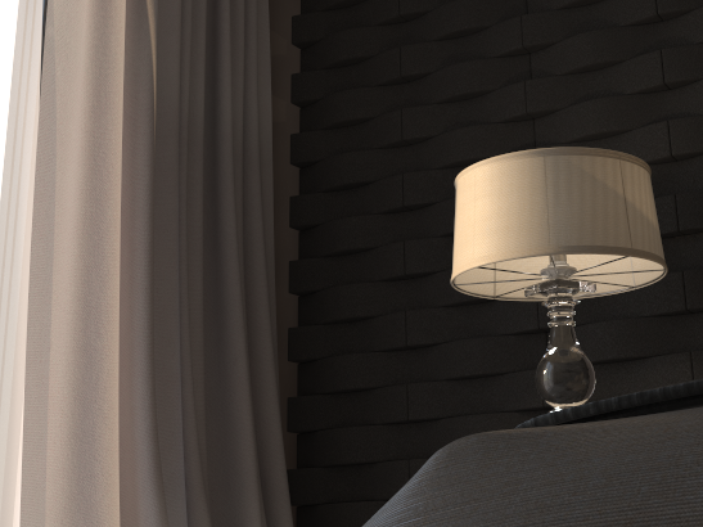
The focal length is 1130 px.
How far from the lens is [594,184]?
2227 mm

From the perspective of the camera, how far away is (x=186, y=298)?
3.00 meters

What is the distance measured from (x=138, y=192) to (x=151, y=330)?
1.13 ft

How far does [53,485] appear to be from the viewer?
2596 mm

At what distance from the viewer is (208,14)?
11.3 ft

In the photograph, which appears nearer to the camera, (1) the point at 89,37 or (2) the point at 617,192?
(2) the point at 617,192

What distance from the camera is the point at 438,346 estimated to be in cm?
311

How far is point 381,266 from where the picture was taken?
3.25 meters

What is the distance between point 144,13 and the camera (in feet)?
9.78

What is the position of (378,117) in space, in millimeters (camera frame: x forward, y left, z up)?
(3356, -80, 433)

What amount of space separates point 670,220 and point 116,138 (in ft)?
4.52

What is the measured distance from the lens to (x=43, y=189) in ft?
8.69

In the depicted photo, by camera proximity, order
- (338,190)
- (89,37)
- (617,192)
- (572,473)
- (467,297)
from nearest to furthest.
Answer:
(572,473) → (617,192) → (89,37) → (467,297) → (338,190)

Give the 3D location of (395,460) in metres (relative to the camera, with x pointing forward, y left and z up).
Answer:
(3.10, -0.12, -0.53)

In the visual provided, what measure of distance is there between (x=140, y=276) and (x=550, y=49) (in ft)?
4.11

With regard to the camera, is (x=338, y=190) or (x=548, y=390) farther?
(x=338, y=190)

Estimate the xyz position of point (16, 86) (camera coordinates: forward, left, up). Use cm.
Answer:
(264, 75, 40)

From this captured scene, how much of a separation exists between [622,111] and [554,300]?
78 cm

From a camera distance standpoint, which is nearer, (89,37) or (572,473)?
(572,473)

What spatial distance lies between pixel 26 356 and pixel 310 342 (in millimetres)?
959

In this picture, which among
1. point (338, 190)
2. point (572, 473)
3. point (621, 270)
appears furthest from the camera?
point (338, 190)

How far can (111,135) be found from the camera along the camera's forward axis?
9.24 ft

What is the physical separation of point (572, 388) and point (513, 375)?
0.67m
